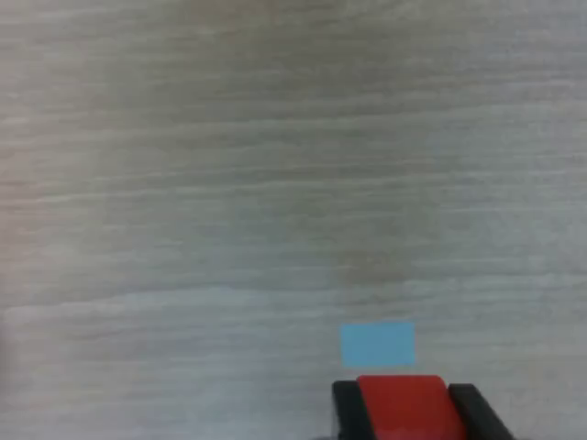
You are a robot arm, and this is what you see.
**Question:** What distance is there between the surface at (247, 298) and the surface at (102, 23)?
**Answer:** Just about 4.1 in.

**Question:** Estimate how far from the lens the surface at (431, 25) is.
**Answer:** Approximately 6.7 in.

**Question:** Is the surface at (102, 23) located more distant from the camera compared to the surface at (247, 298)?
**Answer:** No.

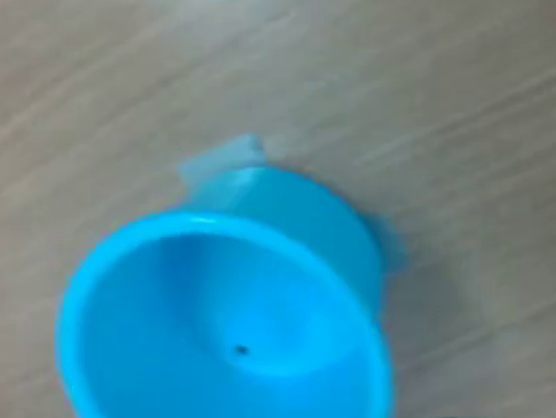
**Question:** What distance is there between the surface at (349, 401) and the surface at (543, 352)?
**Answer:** Just about 3.1 in.

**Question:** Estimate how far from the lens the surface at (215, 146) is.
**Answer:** Approximately 11.5 in.

